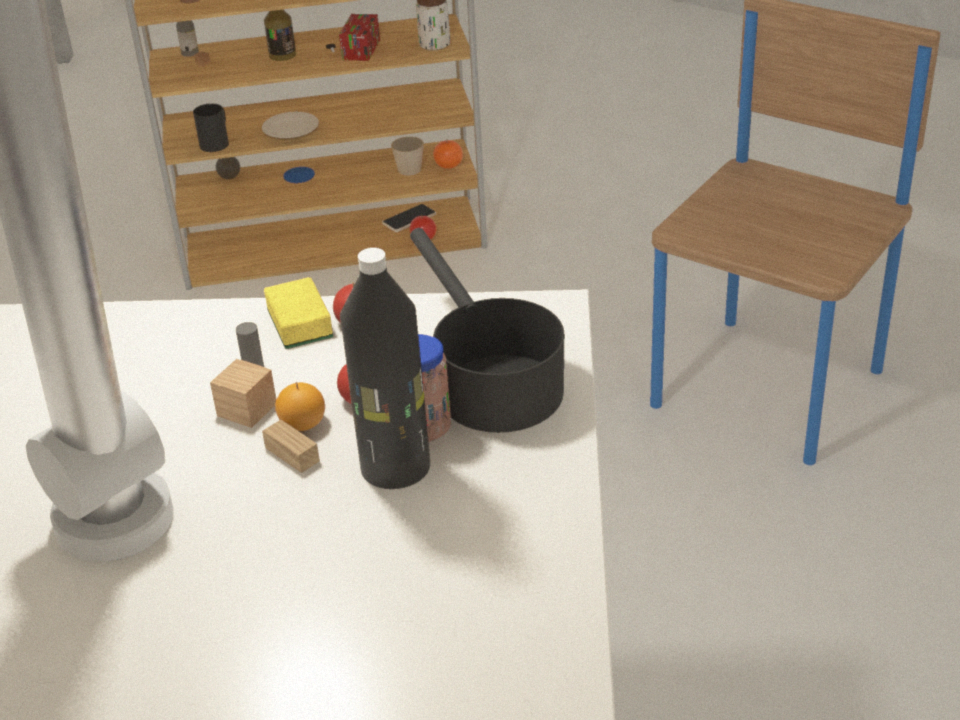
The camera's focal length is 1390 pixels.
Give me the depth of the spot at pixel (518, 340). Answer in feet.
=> about 6.2 ft
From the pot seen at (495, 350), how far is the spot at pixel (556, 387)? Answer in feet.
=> about 0.5 ft
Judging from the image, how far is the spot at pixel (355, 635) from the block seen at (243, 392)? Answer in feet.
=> about 1.3 ft
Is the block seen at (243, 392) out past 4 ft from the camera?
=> yep
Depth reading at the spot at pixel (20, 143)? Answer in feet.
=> about 4.3 ft
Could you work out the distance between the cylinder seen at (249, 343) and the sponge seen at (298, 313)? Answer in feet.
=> about 0.3 ft
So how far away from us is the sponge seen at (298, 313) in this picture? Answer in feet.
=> about 6.4 ft
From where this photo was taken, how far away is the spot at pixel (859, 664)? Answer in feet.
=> about 8.5 ft
